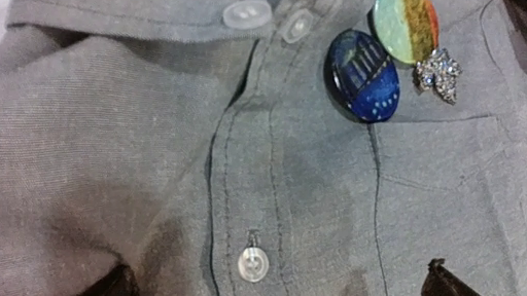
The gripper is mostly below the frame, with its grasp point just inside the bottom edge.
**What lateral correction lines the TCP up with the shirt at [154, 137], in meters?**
left: 0.033 meters

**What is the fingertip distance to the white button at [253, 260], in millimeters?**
17 millimeters

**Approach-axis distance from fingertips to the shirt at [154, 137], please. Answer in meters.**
0.015 meters

